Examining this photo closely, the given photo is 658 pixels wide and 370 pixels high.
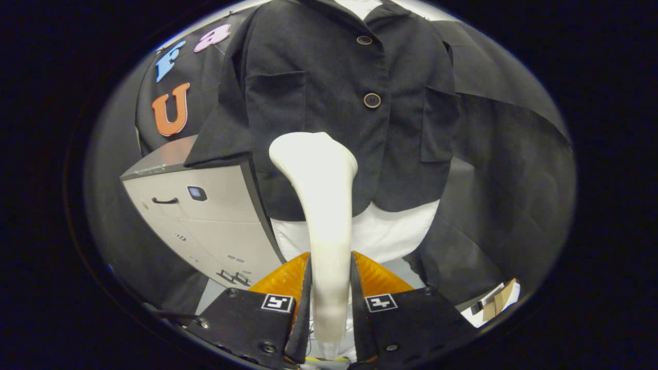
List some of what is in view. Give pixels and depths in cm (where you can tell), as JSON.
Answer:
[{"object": "chest pocket", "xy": [275, 108], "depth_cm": 19.4}, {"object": "grey cabinet", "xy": [205, 221], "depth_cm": 34.2}, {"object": "white garment steamer", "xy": [324, 205]}, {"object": "dark buttoned jacket", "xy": [329, 92], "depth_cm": 19.3}, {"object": "white shirt", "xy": [396, 231]}]

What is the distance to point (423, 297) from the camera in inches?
2.40

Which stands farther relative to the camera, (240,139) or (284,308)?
(240,139)

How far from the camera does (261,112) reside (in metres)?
0.19

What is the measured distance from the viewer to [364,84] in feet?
0.62

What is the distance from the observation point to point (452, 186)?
0.64m

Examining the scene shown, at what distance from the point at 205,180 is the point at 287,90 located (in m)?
0.24

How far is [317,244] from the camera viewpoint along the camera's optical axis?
120 millimetres

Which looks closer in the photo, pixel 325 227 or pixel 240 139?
pixel 325 227

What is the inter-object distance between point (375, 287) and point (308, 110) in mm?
234

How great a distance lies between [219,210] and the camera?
323 millimetres

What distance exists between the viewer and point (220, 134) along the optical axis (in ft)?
0.79

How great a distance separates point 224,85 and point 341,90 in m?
0.23

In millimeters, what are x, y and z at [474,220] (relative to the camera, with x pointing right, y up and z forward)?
(581, -137, 503)

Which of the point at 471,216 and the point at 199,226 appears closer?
the point at 199,226

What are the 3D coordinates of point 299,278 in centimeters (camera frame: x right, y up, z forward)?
(-2.2, -6.6, 9.6)

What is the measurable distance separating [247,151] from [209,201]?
17.5 cm

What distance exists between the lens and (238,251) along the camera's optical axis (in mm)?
439
